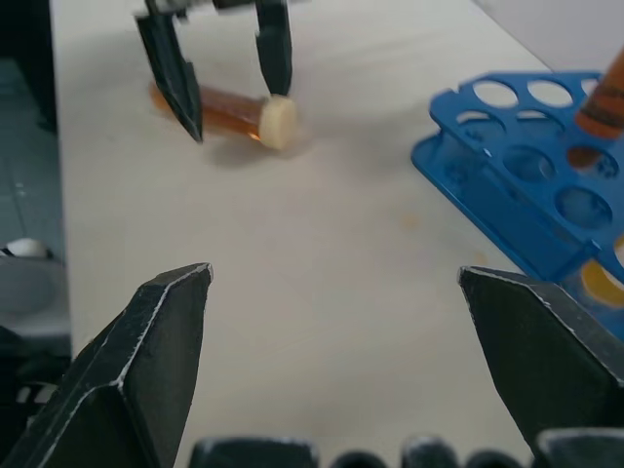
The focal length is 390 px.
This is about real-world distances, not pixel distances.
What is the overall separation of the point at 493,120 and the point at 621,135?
0.228 ft

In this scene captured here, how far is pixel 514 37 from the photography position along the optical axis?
0.38 m

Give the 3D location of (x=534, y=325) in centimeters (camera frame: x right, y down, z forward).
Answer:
(4.3, 1.7, 7.1)

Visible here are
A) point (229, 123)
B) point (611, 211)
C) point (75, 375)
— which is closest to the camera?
point (75, 375)

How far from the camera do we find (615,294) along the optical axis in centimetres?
18.7

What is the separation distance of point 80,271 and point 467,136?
23.4cm

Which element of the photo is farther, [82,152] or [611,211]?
[82,152]

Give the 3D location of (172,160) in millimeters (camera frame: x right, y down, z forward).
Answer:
(-92, -50, 263)

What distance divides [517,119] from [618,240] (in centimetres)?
9.0

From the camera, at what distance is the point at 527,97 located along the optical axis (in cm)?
24.0

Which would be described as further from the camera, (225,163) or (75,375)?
(225,163)

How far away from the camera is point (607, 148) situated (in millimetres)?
215

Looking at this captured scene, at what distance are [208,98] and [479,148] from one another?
0.585 feet

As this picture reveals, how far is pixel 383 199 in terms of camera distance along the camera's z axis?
10.04 inches

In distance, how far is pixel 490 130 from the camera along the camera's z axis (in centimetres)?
22.6

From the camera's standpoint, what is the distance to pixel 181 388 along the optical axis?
0.08 meters

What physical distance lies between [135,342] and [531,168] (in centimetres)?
22.2

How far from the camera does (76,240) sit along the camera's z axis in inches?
8.93

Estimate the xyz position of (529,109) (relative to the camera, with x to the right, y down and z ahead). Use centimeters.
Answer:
(13.6, -7.6, 23.3)

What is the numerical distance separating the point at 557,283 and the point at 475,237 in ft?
0.17

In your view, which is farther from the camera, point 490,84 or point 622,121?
point 490,84

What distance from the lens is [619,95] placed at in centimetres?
19.9

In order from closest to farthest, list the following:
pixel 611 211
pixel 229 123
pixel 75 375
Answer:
pixel 75 375
pixel 611 211
pixel 229 123
